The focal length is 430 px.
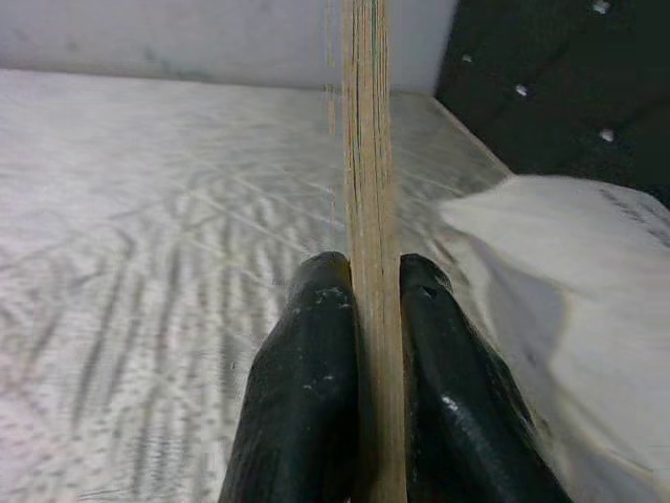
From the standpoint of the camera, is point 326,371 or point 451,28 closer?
point 326,371

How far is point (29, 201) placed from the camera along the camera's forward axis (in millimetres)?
659

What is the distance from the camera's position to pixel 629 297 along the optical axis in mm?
425

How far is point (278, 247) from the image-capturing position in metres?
0.641

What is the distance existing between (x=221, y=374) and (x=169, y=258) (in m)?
0.213

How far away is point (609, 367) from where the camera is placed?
391 mm

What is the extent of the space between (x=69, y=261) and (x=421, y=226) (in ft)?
1.754

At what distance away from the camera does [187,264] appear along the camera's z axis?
58.8 centimetres

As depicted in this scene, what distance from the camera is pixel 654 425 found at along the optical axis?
35.0 centimetres

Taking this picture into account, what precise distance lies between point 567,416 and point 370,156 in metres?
0.424

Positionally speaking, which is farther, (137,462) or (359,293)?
(137,462)

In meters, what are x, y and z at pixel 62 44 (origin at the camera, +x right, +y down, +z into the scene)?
(-0.692, -0.516, 1.061)

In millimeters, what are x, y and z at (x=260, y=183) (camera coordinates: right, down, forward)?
(-142, -121, 776)

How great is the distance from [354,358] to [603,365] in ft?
1.385

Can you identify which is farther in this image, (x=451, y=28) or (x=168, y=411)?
(x=451, y=28)

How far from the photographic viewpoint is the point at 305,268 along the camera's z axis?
9.0cm

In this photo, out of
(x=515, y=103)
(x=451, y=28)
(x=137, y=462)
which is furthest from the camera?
(x=451, y=28)

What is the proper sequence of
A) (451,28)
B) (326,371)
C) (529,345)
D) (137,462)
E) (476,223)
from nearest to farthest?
1. (326,371)
2. (137,462)
3. (529,345)
4. (476,223)
5. (451,28)

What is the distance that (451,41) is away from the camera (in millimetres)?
1171

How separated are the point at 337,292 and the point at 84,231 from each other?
2.161 feet

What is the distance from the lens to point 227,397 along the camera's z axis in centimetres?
44.1

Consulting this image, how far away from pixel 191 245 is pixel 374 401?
595 mm

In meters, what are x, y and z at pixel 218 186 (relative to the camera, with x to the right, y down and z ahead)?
(-0.213, -0.114, 0.755)
